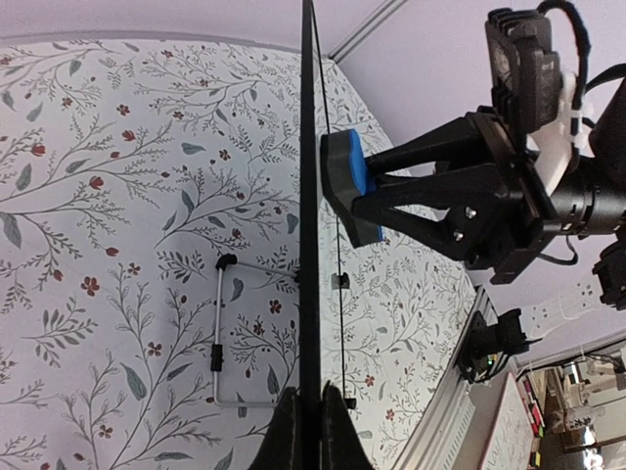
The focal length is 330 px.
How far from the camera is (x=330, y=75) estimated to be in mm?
731

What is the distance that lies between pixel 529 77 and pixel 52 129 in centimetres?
39.3

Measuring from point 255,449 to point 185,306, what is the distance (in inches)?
6.13

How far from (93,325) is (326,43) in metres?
0.809

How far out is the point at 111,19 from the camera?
360mm

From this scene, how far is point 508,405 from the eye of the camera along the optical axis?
63.5cm

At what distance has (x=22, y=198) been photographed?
0.224 m

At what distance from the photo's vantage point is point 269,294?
0.366 metres

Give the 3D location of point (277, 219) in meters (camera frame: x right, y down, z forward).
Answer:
(-0.042, -0.014, 0.422)

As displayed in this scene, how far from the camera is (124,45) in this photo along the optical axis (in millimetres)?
370

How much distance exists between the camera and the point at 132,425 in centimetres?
21.5

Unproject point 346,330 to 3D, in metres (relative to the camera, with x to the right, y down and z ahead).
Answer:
(0.047, 0.129, 0.418)

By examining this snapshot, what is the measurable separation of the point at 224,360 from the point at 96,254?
0.513 ft

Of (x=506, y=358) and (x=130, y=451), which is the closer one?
(x=130, y=451)

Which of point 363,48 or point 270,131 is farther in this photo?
point 363,48

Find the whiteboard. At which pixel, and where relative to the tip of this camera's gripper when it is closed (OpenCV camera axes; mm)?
(310, 196), offset (0, -63, 17)

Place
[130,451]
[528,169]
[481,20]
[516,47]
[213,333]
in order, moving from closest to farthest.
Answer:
[516,47], [528,169], [130,451], [213,333], [481,20]

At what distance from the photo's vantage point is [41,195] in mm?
239

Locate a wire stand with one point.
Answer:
(217, 356)
